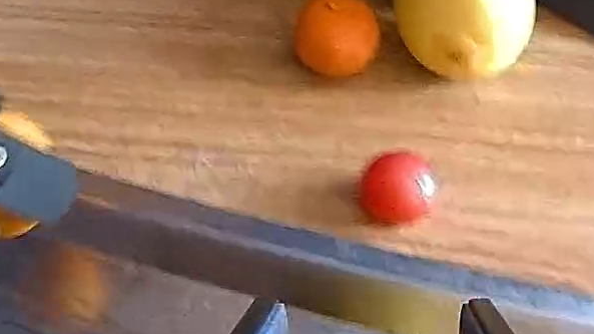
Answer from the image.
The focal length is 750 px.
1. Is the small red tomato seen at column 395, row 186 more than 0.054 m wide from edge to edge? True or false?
false
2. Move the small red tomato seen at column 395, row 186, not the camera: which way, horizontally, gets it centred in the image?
left
